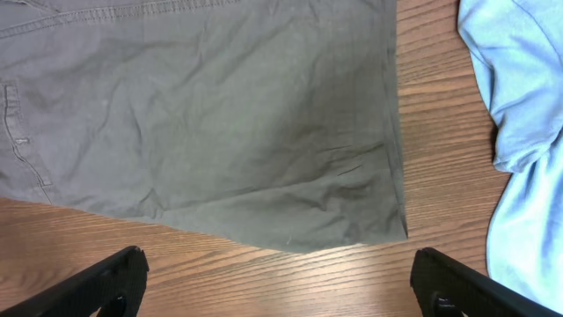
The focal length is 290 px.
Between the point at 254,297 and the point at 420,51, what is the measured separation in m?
0.36

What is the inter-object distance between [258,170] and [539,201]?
29.6 centimetres

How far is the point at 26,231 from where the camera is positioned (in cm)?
41.6

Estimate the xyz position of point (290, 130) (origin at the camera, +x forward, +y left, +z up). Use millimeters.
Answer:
(315, -13, 29)

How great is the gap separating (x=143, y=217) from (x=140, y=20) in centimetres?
23.6

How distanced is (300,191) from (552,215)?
0.860 ft

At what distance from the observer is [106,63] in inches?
12.75

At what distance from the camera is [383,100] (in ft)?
0.96

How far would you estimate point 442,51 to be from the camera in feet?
0.89

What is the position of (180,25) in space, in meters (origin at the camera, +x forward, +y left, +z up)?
(0.299, 0.104, 0.139)

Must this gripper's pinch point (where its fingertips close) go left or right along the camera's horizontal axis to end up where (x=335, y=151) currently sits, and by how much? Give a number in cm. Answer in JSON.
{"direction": "right", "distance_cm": 6.2}

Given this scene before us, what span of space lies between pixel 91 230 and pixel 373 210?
38.1cm

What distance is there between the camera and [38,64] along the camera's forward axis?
0.34 meters

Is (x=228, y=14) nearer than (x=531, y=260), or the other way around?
(x=228, y=14)

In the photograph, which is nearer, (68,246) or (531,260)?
(531,260)

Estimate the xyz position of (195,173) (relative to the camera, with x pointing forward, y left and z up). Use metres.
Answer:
(0.344, 0.100, -0.020)

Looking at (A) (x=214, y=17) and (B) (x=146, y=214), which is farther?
(B) (x=146, y=214)

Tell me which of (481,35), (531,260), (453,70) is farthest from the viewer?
(531,260)

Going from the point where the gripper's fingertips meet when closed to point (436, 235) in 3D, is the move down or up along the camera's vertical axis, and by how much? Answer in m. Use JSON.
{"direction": "down", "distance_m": 0.055}

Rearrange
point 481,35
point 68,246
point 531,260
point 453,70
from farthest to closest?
1. point 68,246
2. point 531,260
3. point 453,70
4. point 481,35

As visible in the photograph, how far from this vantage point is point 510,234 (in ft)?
1.01

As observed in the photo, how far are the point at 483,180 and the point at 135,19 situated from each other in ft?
1.34

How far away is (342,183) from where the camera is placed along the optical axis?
323mm

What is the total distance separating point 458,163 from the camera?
0.979 feet

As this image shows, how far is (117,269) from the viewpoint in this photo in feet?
0.26

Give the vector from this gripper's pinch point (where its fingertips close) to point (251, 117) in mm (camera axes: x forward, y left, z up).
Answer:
(223, 31, 79)

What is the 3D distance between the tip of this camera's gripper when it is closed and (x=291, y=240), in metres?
0.26
